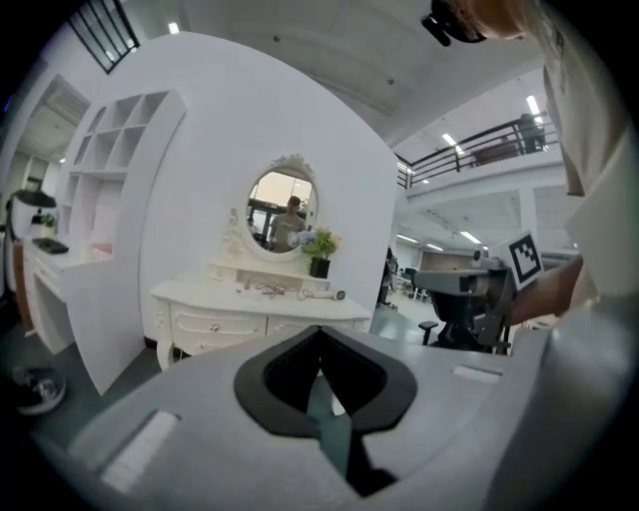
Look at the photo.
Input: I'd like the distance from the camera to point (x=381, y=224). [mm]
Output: Approximately 1253 millimeters
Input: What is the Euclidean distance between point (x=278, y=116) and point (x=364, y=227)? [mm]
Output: Approximately 1108 millimeters
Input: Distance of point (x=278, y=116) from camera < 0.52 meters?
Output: No
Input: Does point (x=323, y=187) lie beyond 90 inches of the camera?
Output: No
